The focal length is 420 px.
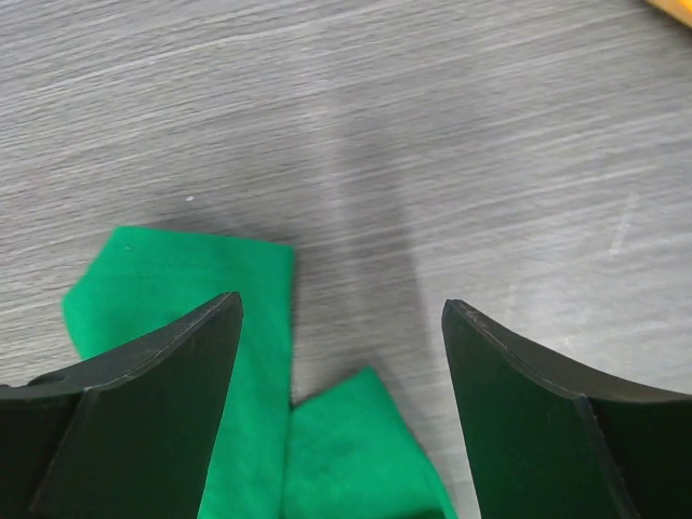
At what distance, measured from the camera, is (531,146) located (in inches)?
7.14

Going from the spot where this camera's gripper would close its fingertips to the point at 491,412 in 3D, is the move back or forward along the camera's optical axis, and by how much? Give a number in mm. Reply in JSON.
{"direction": "back", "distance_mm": 49}

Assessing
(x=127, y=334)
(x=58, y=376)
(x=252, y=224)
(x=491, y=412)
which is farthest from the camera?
(x=252, y=224)

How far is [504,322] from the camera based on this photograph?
185 millimetres

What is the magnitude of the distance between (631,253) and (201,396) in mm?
179

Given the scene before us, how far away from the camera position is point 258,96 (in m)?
0.189

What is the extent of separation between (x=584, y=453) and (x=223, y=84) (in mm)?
190

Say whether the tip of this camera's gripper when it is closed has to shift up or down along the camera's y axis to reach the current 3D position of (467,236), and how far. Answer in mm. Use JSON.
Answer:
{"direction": "up", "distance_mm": 28}

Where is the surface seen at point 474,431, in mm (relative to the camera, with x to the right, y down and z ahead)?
(34, 47, 114)

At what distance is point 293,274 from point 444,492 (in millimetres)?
118

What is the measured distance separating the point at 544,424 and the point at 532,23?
173 mm

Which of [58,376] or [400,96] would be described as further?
[400,96]

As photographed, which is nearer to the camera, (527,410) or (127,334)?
(527,410)

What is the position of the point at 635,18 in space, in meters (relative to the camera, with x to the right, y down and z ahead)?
(0.121, -0.101, 0.176)

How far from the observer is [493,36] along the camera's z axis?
0.181 m

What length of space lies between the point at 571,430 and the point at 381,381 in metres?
0.127

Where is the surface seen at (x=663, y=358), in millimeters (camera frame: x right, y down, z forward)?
(136, 43, 181)

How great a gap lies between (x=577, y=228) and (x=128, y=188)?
0.203 metres

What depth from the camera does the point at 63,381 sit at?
0.073m

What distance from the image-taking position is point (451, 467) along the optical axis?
0.620ft

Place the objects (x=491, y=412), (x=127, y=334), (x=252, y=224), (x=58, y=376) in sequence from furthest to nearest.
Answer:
(x=252, y=224)
(x=127, y=334)
(x=491, y=412)
(x=58, y=376)

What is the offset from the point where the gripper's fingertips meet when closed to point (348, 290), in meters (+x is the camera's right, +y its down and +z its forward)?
(0.003, -0.004, 0.040)

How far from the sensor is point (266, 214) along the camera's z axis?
191 mm

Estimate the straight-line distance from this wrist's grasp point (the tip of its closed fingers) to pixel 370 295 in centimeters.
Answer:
4.1

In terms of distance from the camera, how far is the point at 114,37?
0.633ft

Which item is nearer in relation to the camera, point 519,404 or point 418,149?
point 519,404

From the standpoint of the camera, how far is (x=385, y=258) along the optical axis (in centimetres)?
18.8
